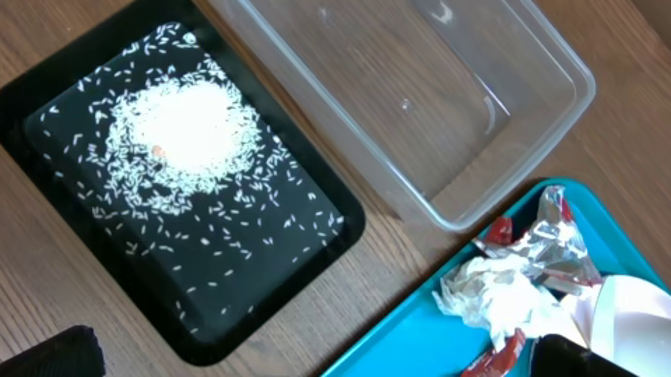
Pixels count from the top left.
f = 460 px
* **the rice-strewn black tray located at [9, 113] depth estimate:** 34.9 centimeters
* **real distance the rice-strewn black tray located at [9, 113] to pixel [373, 316]:** 34.9 centimeters
* **measured distance pixel [640, 143] to pixel [466, 3]:** 25.4 centimeters
* **depth margin pixel [640, 143] over pixel [183, 77]:** 9.3 centimeters
* **pixel [106, 333] camera range:** 36.5 centimeters
